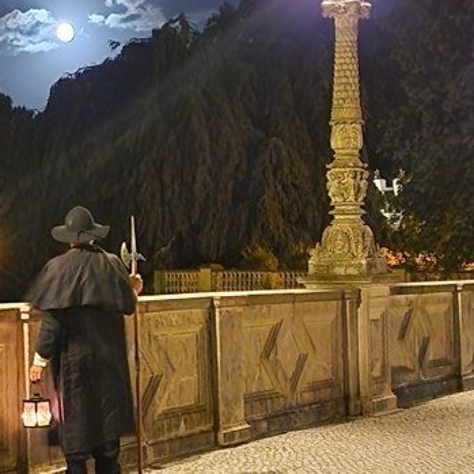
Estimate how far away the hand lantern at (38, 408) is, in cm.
675.0
